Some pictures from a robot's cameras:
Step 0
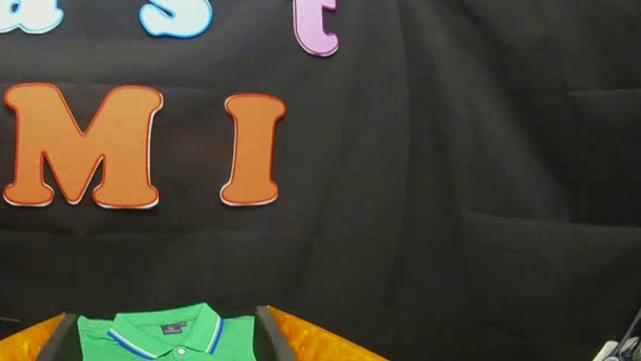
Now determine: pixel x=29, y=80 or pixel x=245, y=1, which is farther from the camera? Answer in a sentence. My answer is pixel x=245, y=1.
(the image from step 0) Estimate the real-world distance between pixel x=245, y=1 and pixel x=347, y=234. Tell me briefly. ~0.864 m
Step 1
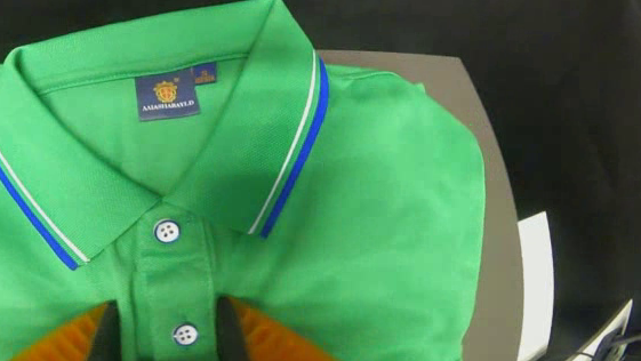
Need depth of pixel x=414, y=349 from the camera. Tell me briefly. Roughly 0.143 m.
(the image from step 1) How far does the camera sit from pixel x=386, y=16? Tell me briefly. Approximately 0.739 m.
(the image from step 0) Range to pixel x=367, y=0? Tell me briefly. About 1.215 m.
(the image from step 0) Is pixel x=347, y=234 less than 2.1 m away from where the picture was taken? Yes.
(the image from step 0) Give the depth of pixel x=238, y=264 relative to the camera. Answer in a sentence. Pixel x=238, y=264 sits about 0.975 m away.
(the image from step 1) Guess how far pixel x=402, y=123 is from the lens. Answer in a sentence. I'd say 0.182 m.
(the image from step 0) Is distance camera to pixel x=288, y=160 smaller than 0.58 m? No.
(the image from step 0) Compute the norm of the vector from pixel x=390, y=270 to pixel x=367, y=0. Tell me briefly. Around 1.106 m.
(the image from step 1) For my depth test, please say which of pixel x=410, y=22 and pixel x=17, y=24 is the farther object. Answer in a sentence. Pixel x=410, y=22 is further.
